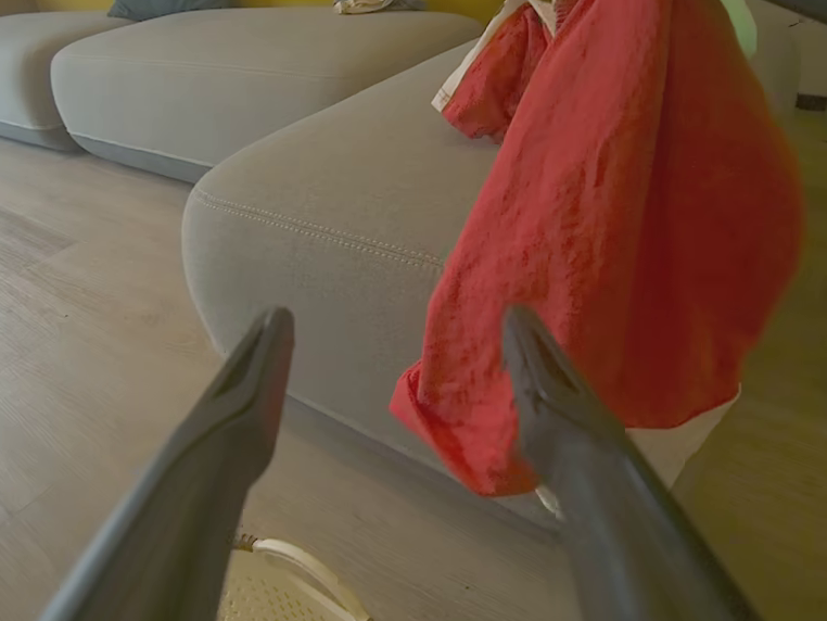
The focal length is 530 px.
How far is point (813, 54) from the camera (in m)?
1.333
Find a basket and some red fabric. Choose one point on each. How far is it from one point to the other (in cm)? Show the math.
Basket: at (293, 620), depth ≈ 45.7 cm
Red fabric: at (631, 232), depth ≈ 22.7 cm
Offset in the image plane ≈ 38.1 cm
Depth offset = 45.7 - 22.7 = 23.0 cm
Distance = √(offset in the image plane² + depth offset²) = √(38.1² + 23.0²) = 44.5 cm
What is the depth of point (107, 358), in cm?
86.7
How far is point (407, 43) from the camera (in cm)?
102.2
